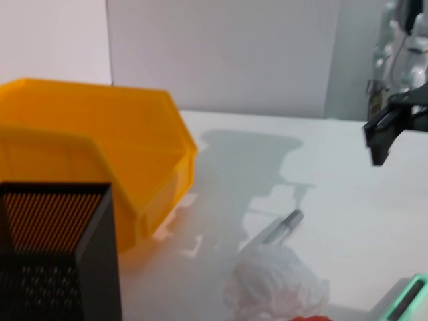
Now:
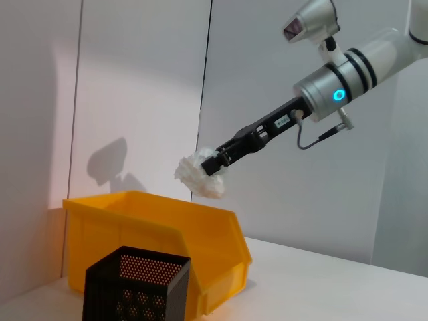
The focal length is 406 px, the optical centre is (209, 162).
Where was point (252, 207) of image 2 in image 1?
[187, 74]
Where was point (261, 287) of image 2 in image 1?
[211, 173]
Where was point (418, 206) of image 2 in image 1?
[351, 40]
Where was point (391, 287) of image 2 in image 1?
[349, 143]
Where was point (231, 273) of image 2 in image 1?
[173, 174]
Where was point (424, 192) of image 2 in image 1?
[357, 25]
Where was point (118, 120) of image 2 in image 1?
out of view
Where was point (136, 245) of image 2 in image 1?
[35, 165]
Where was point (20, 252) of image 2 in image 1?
out of view
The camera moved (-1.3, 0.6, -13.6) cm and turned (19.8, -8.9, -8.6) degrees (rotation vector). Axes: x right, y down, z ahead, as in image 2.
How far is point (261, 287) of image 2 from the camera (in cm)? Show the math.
Same point in image 1: (211, 173)
Lens distortion: small
Without the rotation = (211, 173) rotated by (-19.8, 8.9, 8.6) degrees = (264, 327)
Disparity in y = 327 - 287 = 40 px
Pixels from centre = 327 - 162 = 165 px
Depth = (focal length × move down - pixels from centre × move ahead) / disparity = (406 × 0.6 - 165 × (-13.6)) / 40 = (243.6 - (-2244)) / 40 = 2487.6 / 40 = 62.2 cm
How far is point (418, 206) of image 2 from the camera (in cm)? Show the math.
Same point in image 1: (351, 40)
Lens distortion: small
Without the rotation = (351, 40) rotated by (-19.8, 8.9, 8.6) degrees = (427, 208)
Disparity in x = 427 - 418 = 9 px, too small to triangulate
Estimated depth ≈ 250.7 cm
